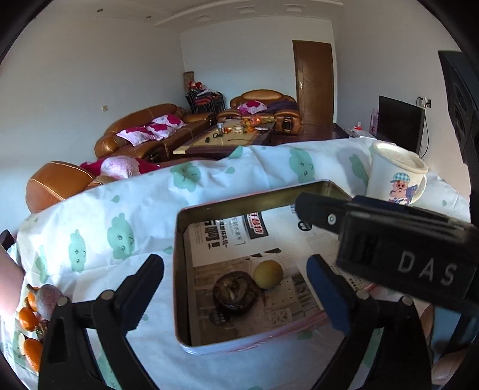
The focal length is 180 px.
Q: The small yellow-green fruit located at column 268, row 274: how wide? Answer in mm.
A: Approx. 27 mm.
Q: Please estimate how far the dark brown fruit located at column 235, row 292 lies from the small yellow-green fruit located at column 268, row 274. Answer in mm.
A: Approx. 33 mm.
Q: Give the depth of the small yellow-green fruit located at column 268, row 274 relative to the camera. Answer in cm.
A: Approx. 15.0 cm.
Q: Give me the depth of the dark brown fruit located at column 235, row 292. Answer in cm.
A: Approx. 13.8 cm.
